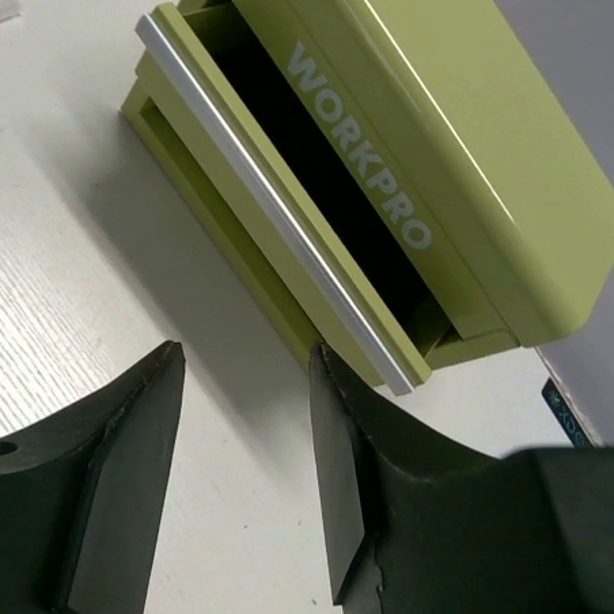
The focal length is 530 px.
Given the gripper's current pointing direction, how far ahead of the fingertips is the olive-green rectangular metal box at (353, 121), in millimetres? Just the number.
169

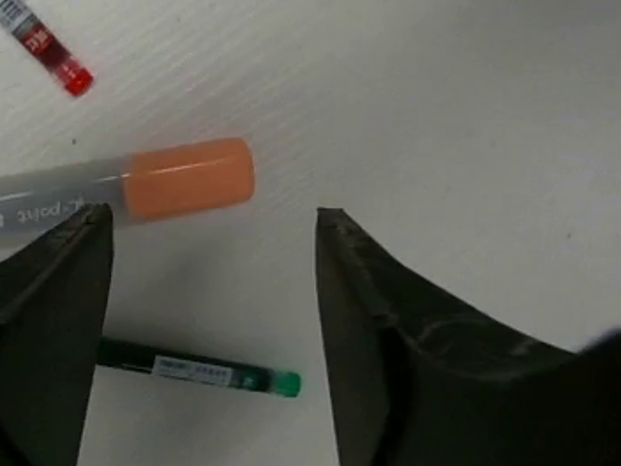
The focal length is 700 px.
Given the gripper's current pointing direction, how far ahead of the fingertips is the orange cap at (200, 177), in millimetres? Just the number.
58

